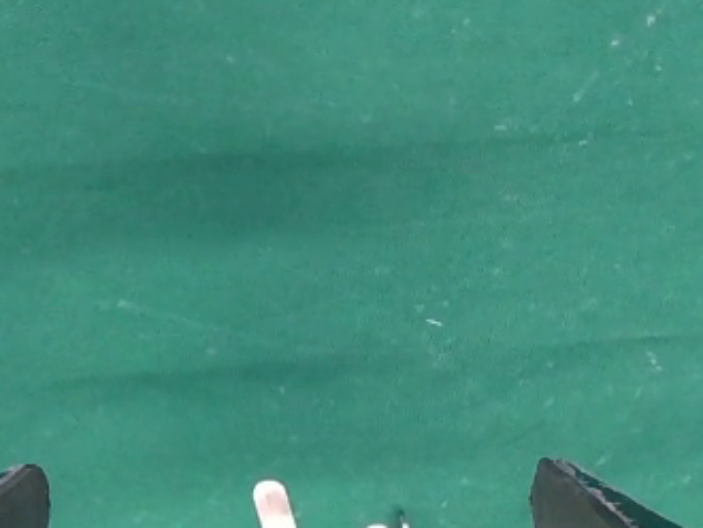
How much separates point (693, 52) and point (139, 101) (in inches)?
5.33

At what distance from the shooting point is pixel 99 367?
22.4 cm

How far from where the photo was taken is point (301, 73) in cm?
20.2

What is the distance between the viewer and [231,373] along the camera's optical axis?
0.751 ft

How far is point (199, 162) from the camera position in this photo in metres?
0.207

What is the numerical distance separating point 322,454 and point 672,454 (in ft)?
0.355

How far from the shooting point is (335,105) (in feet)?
0.675

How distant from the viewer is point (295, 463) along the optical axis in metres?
0.242

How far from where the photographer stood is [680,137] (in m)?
0.217

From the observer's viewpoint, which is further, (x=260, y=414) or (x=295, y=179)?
(x=260, y=414)

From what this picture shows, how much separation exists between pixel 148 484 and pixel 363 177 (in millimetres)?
110

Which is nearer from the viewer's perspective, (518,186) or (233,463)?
(518,186)

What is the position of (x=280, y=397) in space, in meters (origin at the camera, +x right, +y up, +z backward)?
(-0.020, -0.038, -0.233)

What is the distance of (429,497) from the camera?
25.1 cm

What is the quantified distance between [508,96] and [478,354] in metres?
0.071

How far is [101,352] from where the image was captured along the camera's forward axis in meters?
0.222

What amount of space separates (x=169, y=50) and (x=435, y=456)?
0.445ft

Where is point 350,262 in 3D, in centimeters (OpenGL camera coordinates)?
(0.0, 0.0, -22.1)

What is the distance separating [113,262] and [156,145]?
0.033 meters

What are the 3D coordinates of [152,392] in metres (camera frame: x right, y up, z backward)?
(-0.056, -0.036, -0.229)

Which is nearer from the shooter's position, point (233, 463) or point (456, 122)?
point (456, 122)
